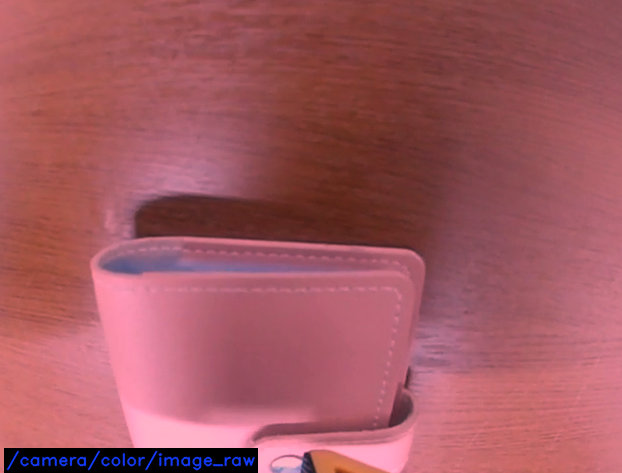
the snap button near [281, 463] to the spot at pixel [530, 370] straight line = 7.8 cm
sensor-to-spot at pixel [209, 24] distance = 8.5 cm
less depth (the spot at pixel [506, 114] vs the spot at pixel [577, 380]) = the spot at pixel [506, 114]
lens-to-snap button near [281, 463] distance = 10.0 cm
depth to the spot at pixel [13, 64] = 8.8 cm
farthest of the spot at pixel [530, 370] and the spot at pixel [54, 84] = the spot at pixel [530, 370]
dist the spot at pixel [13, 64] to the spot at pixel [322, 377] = 11.4 cm
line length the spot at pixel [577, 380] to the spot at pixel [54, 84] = 17.7 cm
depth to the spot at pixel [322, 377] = 9.5 cm
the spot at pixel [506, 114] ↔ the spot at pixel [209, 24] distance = 7.0 cm
